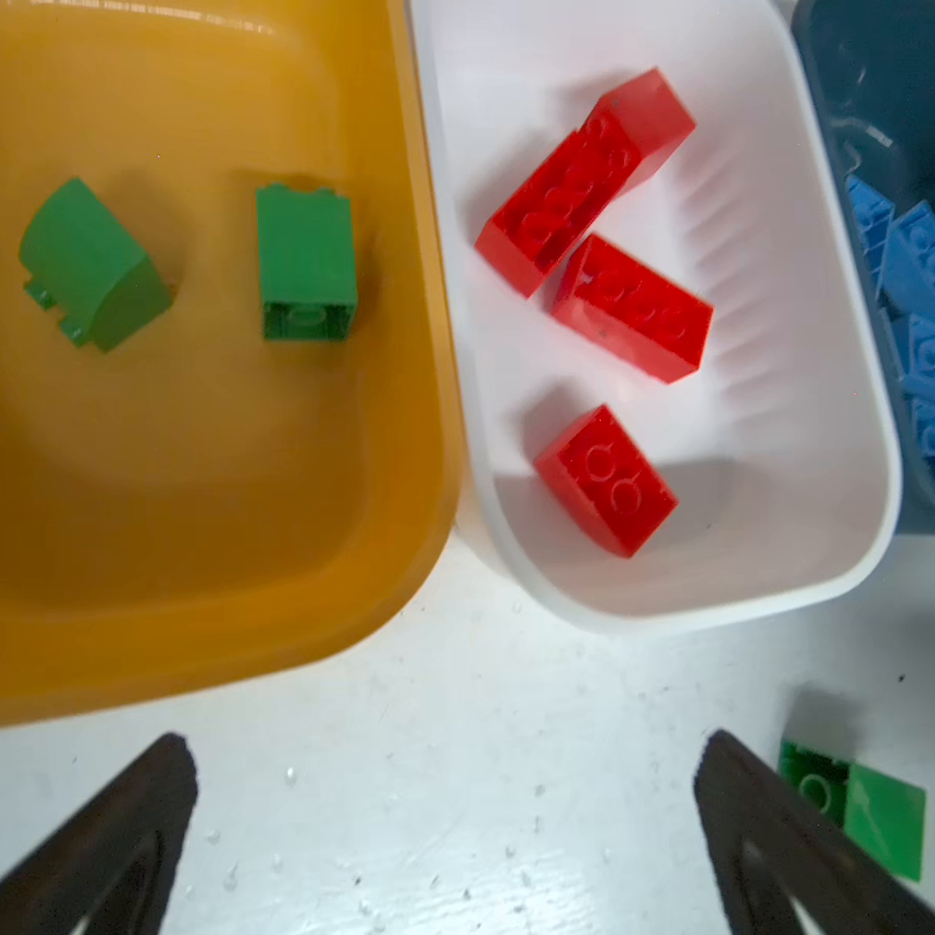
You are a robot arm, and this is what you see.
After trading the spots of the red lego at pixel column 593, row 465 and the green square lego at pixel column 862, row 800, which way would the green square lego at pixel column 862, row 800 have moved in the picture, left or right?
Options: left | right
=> left
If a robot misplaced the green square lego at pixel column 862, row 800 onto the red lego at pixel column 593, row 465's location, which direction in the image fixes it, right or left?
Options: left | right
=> right
